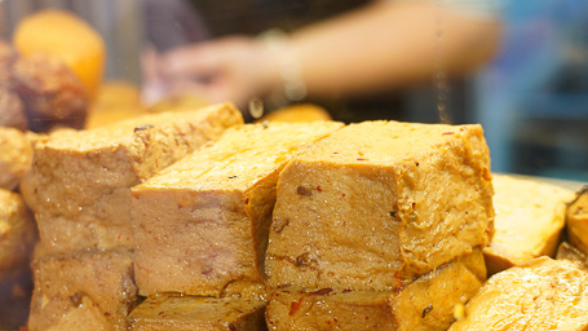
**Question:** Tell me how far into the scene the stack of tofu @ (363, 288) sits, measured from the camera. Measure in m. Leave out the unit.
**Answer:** 0.336

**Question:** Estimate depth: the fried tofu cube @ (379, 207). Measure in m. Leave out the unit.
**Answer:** 0.327

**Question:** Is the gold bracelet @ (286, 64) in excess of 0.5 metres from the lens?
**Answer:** yes

